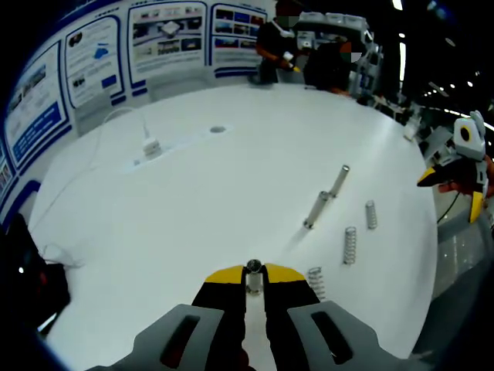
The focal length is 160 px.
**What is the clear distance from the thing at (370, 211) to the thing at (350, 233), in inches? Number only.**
1.3

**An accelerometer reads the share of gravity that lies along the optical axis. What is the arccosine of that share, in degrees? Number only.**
46

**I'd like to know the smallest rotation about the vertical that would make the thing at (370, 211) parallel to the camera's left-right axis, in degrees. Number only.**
74

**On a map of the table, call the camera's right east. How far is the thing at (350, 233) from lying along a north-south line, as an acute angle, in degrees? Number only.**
17

